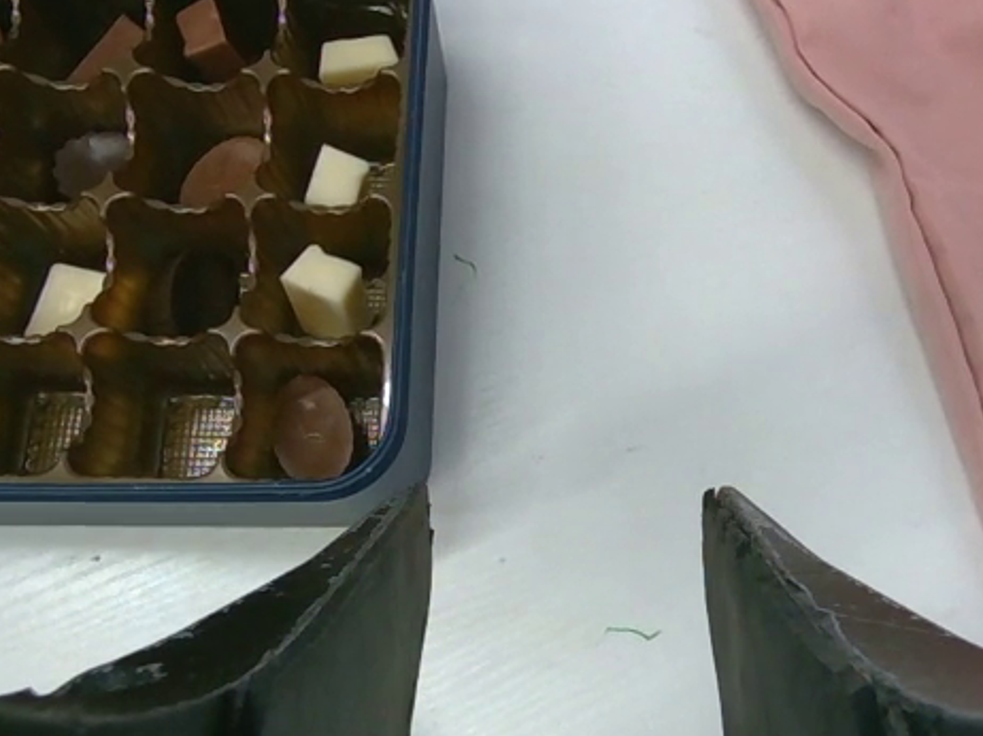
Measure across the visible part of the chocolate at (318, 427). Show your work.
Actual size: about 2.3 cm
Edge pixels: (275, 427), (352, 427)
Size in the image = 352 - 275 = 77 px
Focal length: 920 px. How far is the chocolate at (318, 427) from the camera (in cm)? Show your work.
Depth = focal length * actual size / size in the image = 920 * 2.3 / 77 = 27.5 cm
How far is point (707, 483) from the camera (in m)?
0.300
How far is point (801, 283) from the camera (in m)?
0.320
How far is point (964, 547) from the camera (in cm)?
29.6
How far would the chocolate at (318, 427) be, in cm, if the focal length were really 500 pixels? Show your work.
Depth = focal length * actual size / size in the image = 500 * 2.3 / 77 = 14.9 cm
